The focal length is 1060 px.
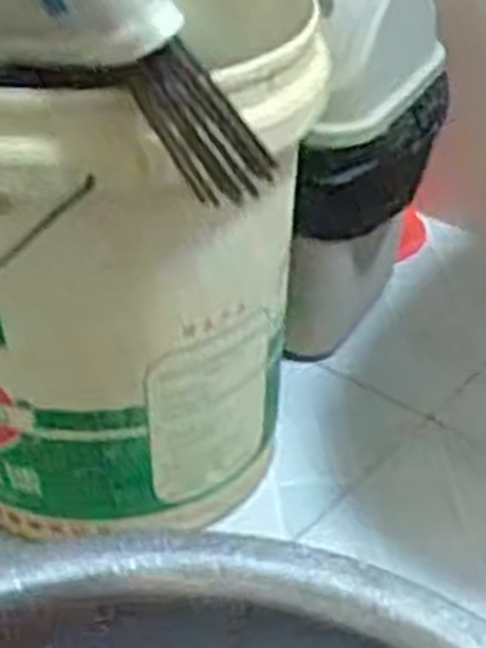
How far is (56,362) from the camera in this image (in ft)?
2.24

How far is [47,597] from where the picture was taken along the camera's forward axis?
1.887 feet

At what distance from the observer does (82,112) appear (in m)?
0.58

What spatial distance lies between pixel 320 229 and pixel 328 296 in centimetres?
9.4

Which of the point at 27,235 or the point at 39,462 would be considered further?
the point at 39,462

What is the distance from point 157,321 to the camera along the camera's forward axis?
2.209ft

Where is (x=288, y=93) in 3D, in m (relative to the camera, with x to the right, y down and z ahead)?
(0.027, -0.133, 0.643)

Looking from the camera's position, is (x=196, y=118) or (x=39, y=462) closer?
(x=196, y=118)

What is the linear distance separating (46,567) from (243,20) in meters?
0.46

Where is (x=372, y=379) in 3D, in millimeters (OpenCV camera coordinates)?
(119, 51, 971)

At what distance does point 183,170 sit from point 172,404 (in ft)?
0.61

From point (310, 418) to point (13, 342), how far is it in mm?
314

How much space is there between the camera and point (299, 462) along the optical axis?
0.86 m

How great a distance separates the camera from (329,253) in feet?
3.03

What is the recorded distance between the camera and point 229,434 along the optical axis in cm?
76.9

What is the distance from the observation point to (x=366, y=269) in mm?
977

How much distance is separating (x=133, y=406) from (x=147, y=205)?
0.16 metres

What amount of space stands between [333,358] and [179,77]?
0.47 meters

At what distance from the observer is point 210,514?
0.81 meters

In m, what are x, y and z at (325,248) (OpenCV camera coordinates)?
(0.071, -0.063, 0.915)
